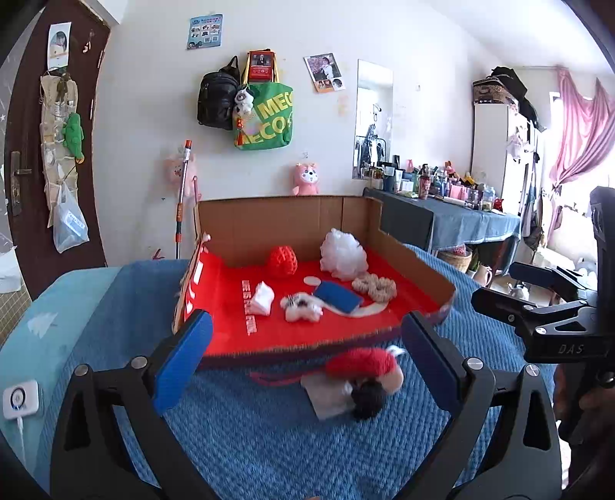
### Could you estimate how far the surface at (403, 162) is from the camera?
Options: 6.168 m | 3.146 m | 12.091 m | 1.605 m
1.605 m

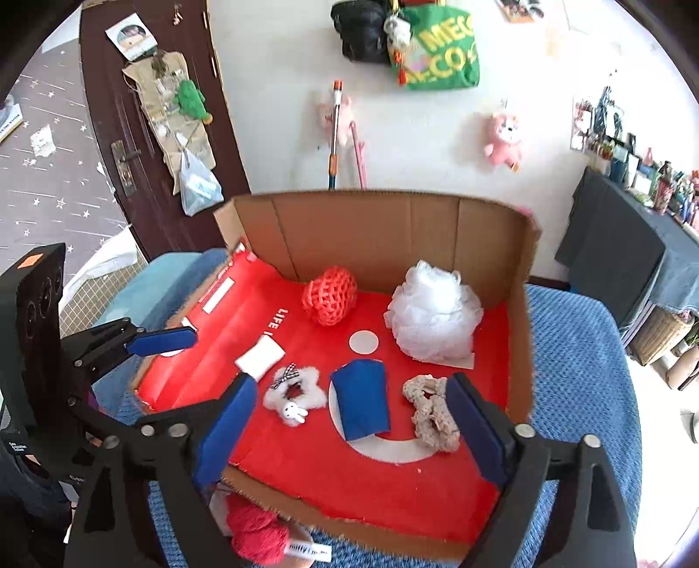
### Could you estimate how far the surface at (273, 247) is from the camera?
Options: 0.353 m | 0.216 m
0.353 m

